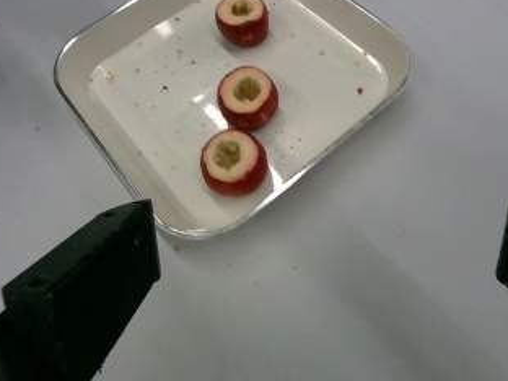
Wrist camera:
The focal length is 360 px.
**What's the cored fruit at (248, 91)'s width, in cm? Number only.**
2.9

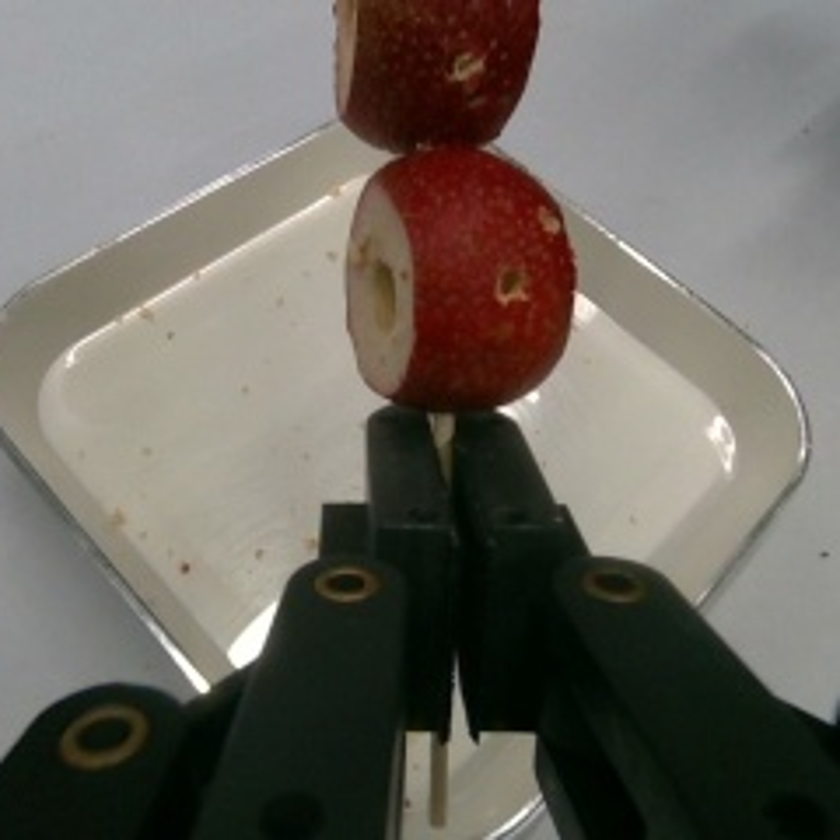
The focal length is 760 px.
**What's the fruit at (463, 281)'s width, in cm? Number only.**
2.8

